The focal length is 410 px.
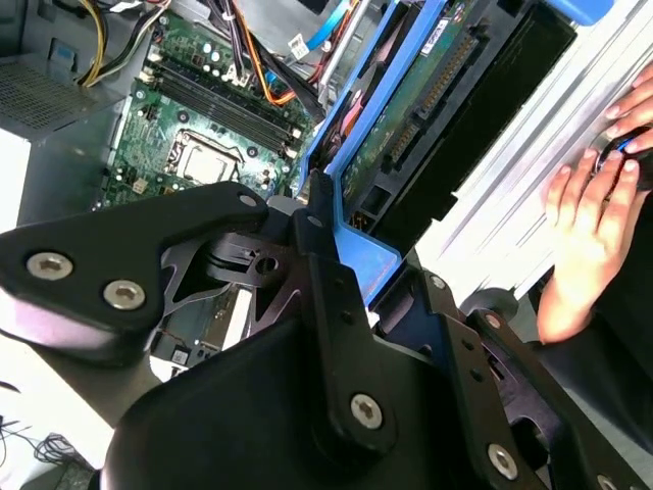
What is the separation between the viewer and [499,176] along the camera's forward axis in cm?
45.0

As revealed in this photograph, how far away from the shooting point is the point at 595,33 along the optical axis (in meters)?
0.379

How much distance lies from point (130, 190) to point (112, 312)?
0.421m

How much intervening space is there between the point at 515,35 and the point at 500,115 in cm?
2.1

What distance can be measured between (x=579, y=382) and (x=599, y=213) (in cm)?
32.5

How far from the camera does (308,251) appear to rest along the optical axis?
10.0 centimetres

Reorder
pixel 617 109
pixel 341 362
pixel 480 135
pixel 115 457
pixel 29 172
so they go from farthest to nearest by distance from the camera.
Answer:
pixel 617 109 > pixel 29 172 > pixel 480 135 > pixel 341 362 > pixel 115 457

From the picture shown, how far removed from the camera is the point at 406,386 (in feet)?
0.267

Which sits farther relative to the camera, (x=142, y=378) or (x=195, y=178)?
(x=195, y=178)

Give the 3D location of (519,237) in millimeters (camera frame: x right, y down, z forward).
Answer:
(237, -7, 490)

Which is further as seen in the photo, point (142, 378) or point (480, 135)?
point (480, 135)

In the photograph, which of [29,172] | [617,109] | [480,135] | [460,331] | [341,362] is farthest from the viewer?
[617,109]

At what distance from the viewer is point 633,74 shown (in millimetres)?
396

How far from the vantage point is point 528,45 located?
109mm

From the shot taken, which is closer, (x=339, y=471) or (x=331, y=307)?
(x=339, y=471)

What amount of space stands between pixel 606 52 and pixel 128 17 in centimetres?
45.2

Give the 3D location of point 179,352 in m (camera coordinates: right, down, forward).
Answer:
(-0.132, 0.100, 0.364)

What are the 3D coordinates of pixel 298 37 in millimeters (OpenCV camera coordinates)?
(-22, -166, 324)

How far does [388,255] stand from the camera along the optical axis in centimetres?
13.1

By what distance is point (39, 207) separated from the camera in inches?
12.76

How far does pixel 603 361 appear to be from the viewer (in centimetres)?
57.3

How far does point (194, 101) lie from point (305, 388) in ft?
1.227

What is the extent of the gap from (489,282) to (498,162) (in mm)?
162
